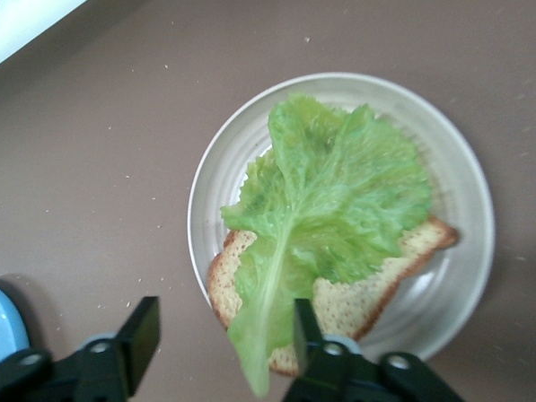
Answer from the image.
Question: Tell me: right or left, which direction moves the gripper toward the beige plate at [434, 302]?
Answer: Right

Question: Is the lettuce at [329, 200] out of reach for the gripper fingertips if they can only go 0.05 m in a straight line?
Answer: Yes

Question: Image question: is the lettuce at [329, 200] up or down from the beige plate at [434, 302]?
Answer: Up

